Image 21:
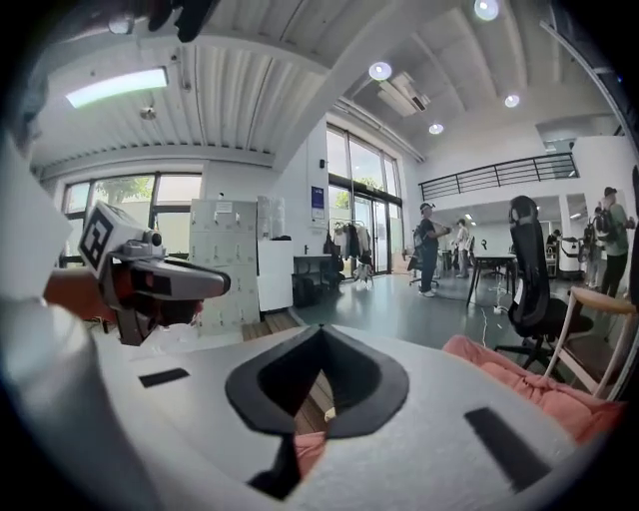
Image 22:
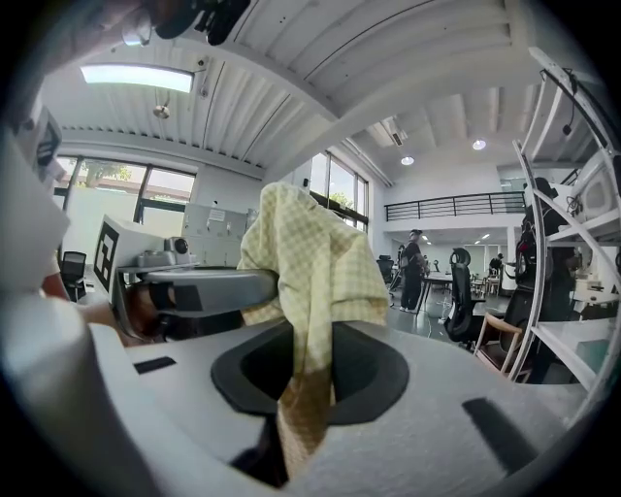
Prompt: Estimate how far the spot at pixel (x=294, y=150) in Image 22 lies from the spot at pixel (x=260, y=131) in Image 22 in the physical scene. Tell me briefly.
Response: They're about 57cm apart.

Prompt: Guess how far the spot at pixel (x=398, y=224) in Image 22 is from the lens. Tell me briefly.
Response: About 634cm.

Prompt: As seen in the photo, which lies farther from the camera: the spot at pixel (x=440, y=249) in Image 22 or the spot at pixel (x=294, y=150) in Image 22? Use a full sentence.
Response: The spot at pixel (x=440, y=249) in Image 22 is the farther one.

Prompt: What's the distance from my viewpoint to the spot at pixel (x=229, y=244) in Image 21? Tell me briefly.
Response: Its depth is about 188cm.

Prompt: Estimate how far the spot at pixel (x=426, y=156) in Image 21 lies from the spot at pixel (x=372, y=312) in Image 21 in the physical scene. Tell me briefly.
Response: 713cm or so.

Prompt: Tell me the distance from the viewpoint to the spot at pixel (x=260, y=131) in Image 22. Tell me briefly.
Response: That's 170cm.

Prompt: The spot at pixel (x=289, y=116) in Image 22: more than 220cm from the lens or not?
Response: No.

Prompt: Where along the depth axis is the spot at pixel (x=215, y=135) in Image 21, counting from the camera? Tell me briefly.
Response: It's about 170cm away.

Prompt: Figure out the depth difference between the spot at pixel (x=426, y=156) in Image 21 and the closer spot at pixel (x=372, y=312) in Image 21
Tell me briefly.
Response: The gap is 323cm.

